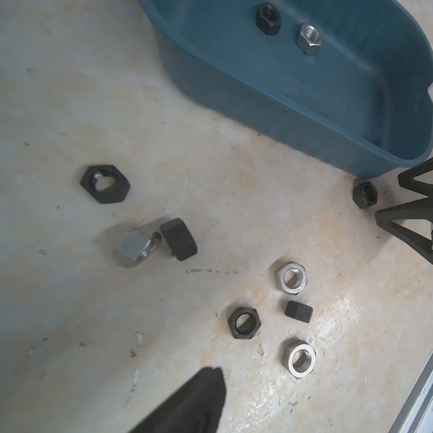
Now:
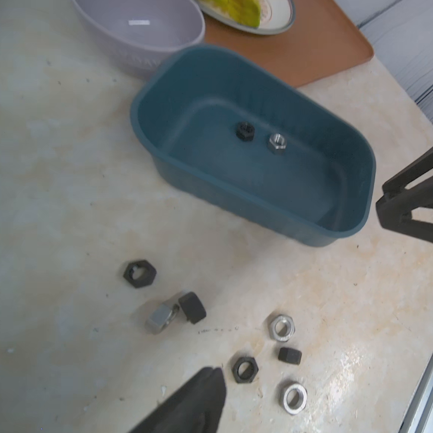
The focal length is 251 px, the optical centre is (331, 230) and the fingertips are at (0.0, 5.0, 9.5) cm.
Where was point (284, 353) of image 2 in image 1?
[293, 309]
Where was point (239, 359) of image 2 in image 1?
[238, 309]
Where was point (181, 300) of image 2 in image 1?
[164, 228]
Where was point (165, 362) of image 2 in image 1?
[142, 304]
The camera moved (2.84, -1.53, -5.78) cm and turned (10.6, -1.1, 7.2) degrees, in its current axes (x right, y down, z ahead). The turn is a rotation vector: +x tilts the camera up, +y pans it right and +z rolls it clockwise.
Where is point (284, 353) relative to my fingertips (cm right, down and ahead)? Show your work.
Match in image 1: (293, 309)
Lens distortion: small
Without the rotation = (293, 309) rotated by (-10.6, 1.1, -7.2) degrees = (309, 368)
Shift in x = 309 - 284 = 25 px
Pixels from centre = 309 - 331 = -22 px
Depth = (focal length * move right - pixels from centre * move ahead) / shift = (251 * 2.84 - (-22) * (-5.78)) / 25 = (712.84 - 127.16) / 25 = 585.68 / 25 = 23.4 cm
Right of the camera ≈ -4.4 cm
Down from the camera ≈ 10.8 cm
From the fingertips = (right, down, depth) - fingertips = (-4.4, 10.8, 23.4) - (0.0, 5.0, 9.5) = (-4.4, 5.8, 13.9) cm
Between the fingers? no
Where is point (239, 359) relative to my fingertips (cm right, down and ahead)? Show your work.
Match in image 1: (238, 309)
Lens distortion: small, but non-square pixels can throw off triangulation
Depth ≈ 23.0 cm
Right of the camera ≈ -8.4 cm
Down from the camera ≈ 11.0 cm
From the fingertips = (right, down, depth) - fingertips = (-8.4, 11.0, 23.0) - (0.0, 5.0, 9.5) = (-8.4, 6.0, 13.5) cm
Between the fingers? no
